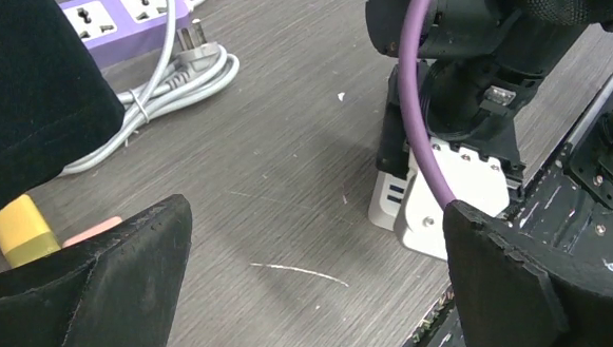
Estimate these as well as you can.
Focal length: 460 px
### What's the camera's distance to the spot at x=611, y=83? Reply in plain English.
As far as I can tell, the spot at x=611, y=83 is 56.3 centimeters from the camera.

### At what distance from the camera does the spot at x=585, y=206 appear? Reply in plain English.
Relative to the camera, the spot at x=585, y=206 sits at a depth of 46.7 centimeters.

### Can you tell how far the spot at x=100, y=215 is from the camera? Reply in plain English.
The estimated depth of the spot at x=100, y=215 from the camera is 33.7 centimeters.

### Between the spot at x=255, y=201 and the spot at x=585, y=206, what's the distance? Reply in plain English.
Measured point to point, the spot at x=255, y=201 and the spot at x=585, y=206 are 34.6 centimeters apart.

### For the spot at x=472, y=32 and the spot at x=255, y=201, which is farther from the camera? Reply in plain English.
Out of the spot at x=472, y=32 and the spot at x=255, y=201, the one further from the camera is the spot at x=255, y=201.

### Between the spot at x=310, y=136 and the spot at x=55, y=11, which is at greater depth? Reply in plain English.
Given the spot at x=310, y=136 and the spot at x=55, y=11, the farther one from the lens is the spot at x=310, y=136.

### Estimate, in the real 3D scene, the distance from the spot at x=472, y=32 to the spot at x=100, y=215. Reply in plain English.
Straight-line distance, the spot at x=472, y=32 to the spot at x=100, y=215: 27.9 centimeters.

